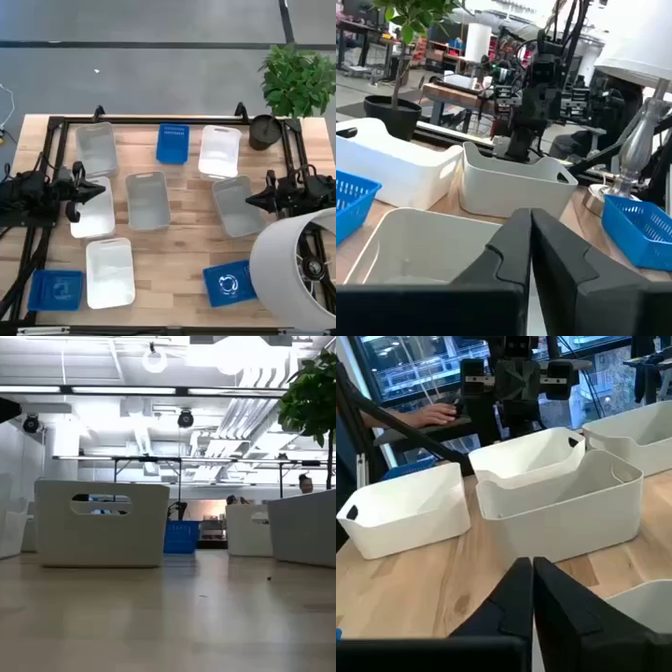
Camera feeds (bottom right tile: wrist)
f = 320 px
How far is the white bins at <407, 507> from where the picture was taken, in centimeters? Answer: 59.2cm
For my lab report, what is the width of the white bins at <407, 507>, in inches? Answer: 7.2in
